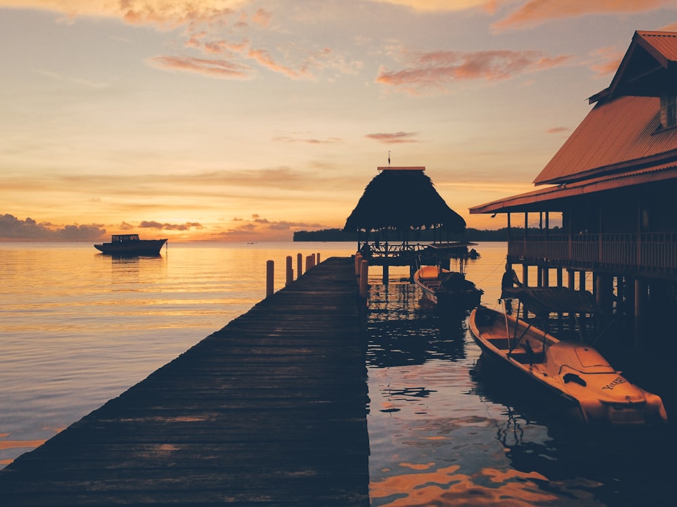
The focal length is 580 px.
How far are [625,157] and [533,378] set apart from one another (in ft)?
46.7

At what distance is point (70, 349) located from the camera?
20000mm

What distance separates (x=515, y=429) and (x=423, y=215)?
32.2 metres

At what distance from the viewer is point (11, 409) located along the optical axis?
1253cm

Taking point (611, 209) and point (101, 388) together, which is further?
point (611, 209)

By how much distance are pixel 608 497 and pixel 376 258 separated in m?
34.8

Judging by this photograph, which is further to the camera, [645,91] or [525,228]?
[525,228]

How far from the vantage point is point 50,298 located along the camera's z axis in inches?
1478

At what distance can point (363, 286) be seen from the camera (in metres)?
21.3

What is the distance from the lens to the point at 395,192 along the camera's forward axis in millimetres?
42812

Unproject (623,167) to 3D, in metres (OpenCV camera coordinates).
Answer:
(10.76, -3.26, 21.83)

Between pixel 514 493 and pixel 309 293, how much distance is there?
14.9m

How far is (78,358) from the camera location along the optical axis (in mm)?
18453

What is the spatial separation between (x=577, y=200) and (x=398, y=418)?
600 inches

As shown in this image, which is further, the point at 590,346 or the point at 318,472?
the point at 590,346

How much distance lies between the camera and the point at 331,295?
21750 mm

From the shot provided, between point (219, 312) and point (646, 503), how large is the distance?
2672 centimetres

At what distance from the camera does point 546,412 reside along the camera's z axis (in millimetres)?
11359

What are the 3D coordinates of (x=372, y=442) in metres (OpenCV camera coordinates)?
(0.57, 3.23, 9.89)

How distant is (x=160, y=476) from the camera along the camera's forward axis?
5.21 metres

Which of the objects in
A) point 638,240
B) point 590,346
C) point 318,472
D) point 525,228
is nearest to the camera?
point 318,472

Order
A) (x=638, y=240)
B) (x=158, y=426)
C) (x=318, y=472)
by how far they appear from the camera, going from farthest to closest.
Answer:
(x=638, y=240)
(x=158, y=426)
(x=318, y=472)

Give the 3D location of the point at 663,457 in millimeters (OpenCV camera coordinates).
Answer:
(5096, 3194, 9086)
